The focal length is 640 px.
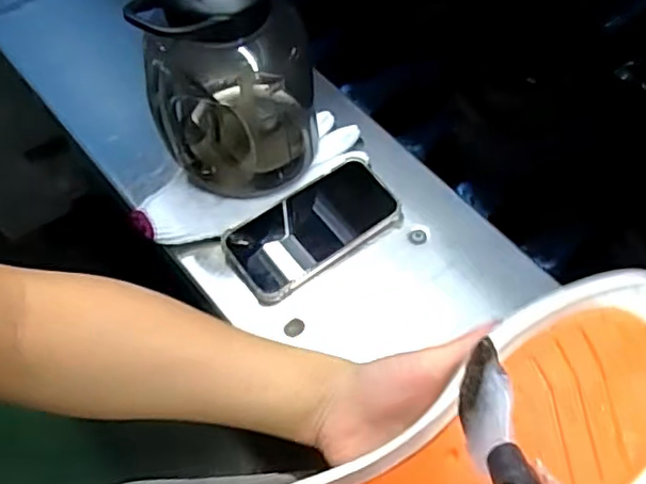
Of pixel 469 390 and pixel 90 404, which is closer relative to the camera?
pixel 469 390

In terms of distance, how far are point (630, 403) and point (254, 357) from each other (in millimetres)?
207

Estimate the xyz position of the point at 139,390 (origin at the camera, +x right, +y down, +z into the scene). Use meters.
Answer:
(-0.091, 0.075, 0.358)

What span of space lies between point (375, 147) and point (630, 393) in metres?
0.32

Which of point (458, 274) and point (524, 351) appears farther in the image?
point (458, 274)

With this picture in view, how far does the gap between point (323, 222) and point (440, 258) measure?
0.19m

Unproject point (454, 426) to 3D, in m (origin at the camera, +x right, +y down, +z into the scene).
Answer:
(0.071, 0.097, 0.340)

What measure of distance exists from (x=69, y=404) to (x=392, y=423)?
165 millimetres

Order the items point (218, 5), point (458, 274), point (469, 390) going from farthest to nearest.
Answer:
point (458, 274), point (218, 5), point (469, 390)

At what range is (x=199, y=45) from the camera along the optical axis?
426 mm

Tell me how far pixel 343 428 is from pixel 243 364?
0.214ft

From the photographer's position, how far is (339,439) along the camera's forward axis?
369 mm

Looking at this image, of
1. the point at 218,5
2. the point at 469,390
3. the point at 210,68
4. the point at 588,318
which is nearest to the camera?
the point at 469,390

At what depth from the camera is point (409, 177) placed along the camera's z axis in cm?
56.0

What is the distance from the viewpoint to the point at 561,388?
341 millimetres

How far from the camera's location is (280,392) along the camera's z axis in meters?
0.37

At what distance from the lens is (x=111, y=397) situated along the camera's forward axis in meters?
0.36

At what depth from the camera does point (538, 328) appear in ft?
1.12

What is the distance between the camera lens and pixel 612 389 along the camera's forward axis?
1.099 ft

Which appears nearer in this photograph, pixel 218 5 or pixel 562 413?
pixel 562 413

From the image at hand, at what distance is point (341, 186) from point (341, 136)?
11.1 centimetres

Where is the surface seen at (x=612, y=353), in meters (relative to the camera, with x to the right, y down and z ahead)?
(0.158, 0.061, 0.335)

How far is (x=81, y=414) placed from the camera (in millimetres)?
364
